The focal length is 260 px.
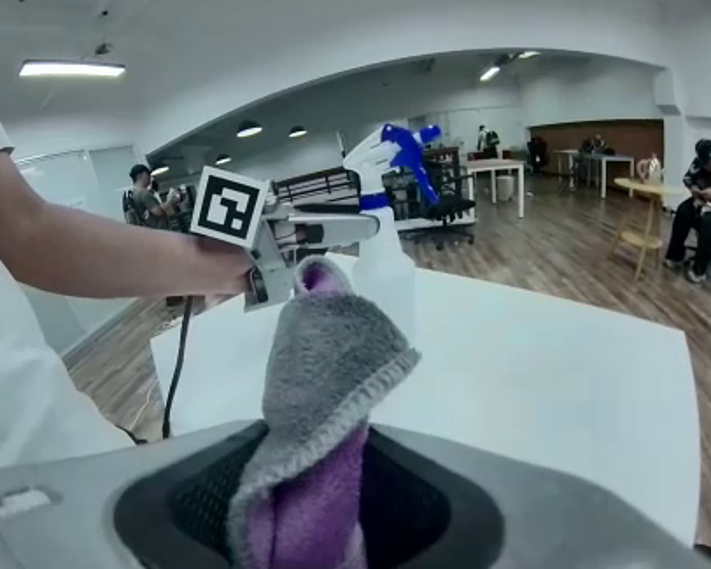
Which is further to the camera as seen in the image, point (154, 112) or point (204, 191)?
point (154, 112)

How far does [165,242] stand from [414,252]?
9.170 feet

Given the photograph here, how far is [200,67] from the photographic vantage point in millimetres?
2617

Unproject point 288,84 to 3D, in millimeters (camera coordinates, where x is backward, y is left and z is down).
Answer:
(-2765, 754, -2483)

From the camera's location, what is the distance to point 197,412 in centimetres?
33.6

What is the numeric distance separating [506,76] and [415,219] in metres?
4.355

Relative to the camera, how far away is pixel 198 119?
9.819 ft

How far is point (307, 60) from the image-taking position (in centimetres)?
260.9

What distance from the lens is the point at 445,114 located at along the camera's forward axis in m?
5.220

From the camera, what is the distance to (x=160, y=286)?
10.01 inches

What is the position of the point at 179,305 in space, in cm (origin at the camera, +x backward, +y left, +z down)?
(-259.9, 199.3, 23.4)

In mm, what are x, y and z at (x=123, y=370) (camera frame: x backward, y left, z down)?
(-1611, 1881, 709)

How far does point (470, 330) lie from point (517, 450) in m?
0.213

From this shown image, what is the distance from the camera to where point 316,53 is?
2568 millimetres

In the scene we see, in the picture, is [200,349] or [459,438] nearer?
[459,438]

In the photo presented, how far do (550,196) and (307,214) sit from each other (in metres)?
5.440

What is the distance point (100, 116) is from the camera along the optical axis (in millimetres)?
2374

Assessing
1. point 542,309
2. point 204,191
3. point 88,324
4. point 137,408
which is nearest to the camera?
point 204,191

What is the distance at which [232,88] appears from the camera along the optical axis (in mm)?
2784

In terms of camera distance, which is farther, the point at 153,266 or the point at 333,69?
the point at 333,69

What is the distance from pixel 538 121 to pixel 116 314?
8.680 meters

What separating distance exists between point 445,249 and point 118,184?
454.1 cm

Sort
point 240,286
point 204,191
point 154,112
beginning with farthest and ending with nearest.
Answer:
point 154,112
point 240,286
point 204,191
